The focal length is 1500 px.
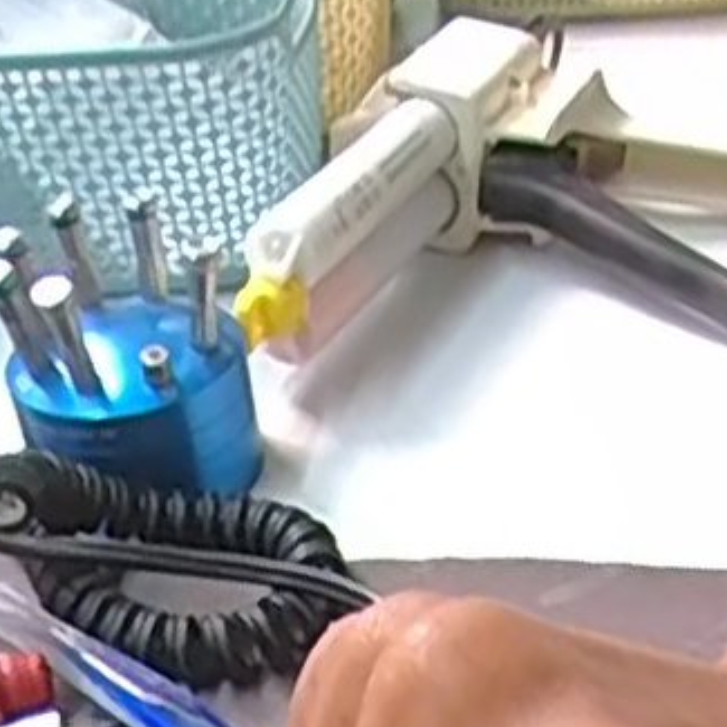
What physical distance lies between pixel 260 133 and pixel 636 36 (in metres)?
0.271

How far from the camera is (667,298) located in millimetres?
438

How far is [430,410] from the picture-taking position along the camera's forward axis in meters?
0.413

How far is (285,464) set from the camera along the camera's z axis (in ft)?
1.322

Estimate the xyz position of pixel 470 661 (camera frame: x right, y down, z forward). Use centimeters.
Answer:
(1.0, 2.8, 14.2)

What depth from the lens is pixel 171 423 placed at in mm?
379

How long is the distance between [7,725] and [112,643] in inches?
1.08

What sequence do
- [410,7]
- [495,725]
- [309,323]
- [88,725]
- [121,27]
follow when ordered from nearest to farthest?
[495,725] < [88,725] < [309,323] < [121,27] < [410,7]

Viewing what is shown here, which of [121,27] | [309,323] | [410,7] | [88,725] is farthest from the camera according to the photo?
[410,7]

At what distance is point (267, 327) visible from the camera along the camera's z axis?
0.407 metres

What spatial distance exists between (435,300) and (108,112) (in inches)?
4.40

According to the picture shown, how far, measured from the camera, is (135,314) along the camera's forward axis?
40.0cm

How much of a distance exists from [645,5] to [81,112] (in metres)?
0.317

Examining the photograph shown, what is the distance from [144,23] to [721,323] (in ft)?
0.764

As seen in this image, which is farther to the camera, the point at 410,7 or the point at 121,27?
the point at 410,7

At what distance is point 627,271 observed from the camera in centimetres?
44.7

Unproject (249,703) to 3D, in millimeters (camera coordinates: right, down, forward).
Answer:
(-24, 73, 321)

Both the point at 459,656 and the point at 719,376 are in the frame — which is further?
the point at 719,376

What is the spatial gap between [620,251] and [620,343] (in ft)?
0.098

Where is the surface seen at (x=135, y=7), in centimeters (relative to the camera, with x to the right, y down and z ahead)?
(-7.9, -12.5, 54.9)

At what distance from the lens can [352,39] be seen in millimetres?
562

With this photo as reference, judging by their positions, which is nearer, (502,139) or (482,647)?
(482,647)

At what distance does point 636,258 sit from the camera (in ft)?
1.456
